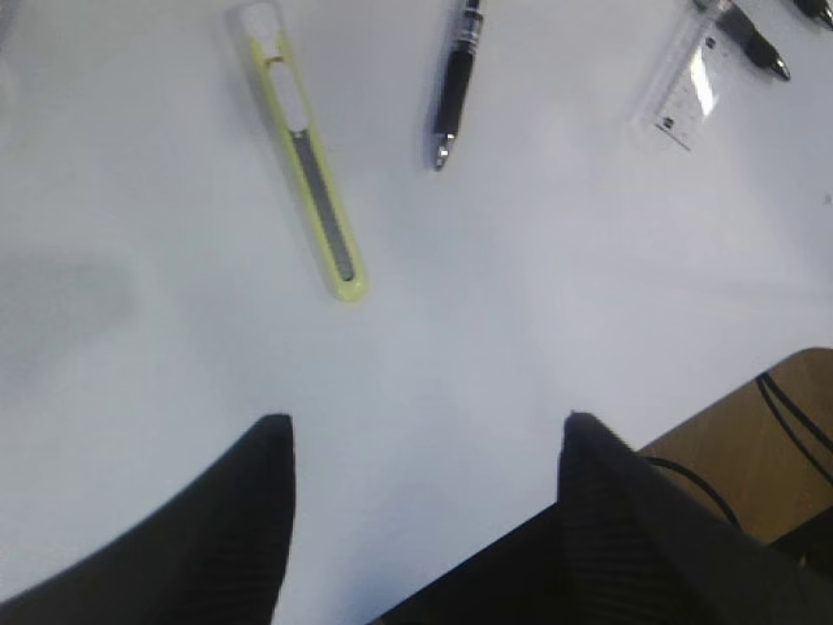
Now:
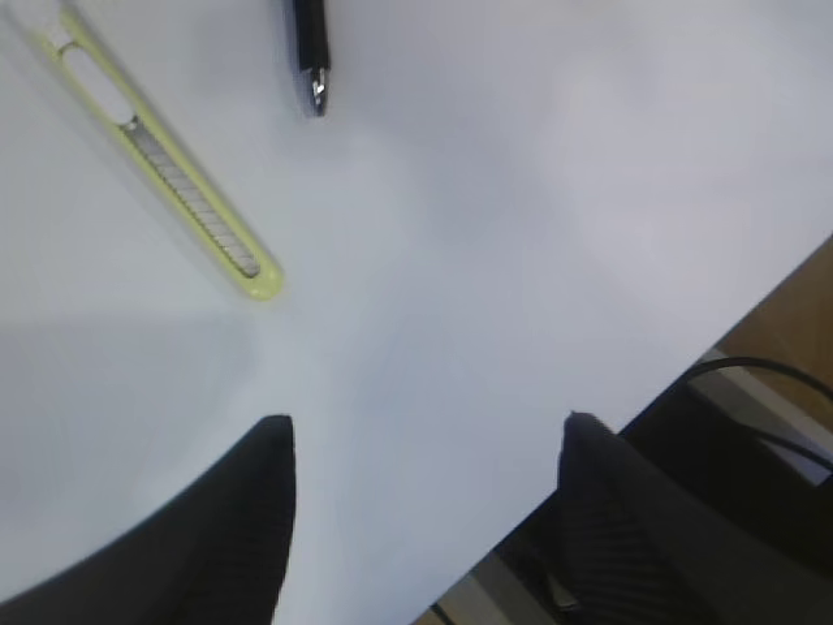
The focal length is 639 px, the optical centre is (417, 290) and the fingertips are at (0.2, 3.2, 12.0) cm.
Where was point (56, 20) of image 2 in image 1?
[273, 36]
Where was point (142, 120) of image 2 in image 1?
[309, 133]
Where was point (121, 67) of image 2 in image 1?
[302, 87]
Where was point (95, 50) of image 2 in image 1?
[294, 69]
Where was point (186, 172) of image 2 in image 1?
[326, 183]
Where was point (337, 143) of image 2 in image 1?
[442, 196]
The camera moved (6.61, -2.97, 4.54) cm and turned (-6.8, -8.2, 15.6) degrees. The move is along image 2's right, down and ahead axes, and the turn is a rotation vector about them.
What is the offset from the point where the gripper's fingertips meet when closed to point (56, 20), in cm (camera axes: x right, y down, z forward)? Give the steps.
Match in image 1: (273, 36)
Lens distortion: small
With the camera's turn undone = (273, 36) rotated by (6.8, 8.2, -15.6) degrees = (287, -9)
Disparity in x = 287 - 56 = 231 px
Pixels from centre = 287 - 417 = -130 px
Depth = (focal length * move right - pixels from centre * move ahead) / disparity = (639 * 6.61 - (-130) * 4.54) / 231 = (4223.79 - (-590.2)) / 231 = 4813.99 / 231 = 20.8 cm
Right of the camera ≈ -11.6 cm
Down from the camera ≈ -8.7 cm
Offset = (right, down, depth) - fingertips = (-11.6, -8.7, 20.8) - (0.2, 3.2, 12.0) = (-11.8, -11.9, 8.8) cm
Between the fingers? no
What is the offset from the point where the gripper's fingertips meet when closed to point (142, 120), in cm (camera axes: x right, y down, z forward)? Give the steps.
Match in image 1: (309, 133)
Lens distortion: small
With the camera's turn undone = (309, 133) rotated by (6.8, 8.2, -15.6) degrees = (349, 78)
Disparity in x = 349 - 142 = 207 px
Pixels from centre = 349 - 417 = -68 px
Depth = (focal length * move right - pixels from centre * move ahead) / disparity = (639 * 6.61 - (-68) * 4.54) / 207 = (4223.79 - (-308.72)) / 207 = 4532.51 / 207 = 21.9 cm
Right of the camera = (x - centre x) * depth / focal length = (142 - 417) * 21.9 / 639 = -9.4 cm
Down from the camera = (y - centre y) * depth / focal length = (120 - 290) * 21.9 / 639 = -5.8 cm
Offset = (right, down, depth) - fingertips = (-9.4, -5.8, 21.9) - (0.2, 3.2, 12.0) = (-9.6, -9.0, 9.9) cm
Between the fingers? no
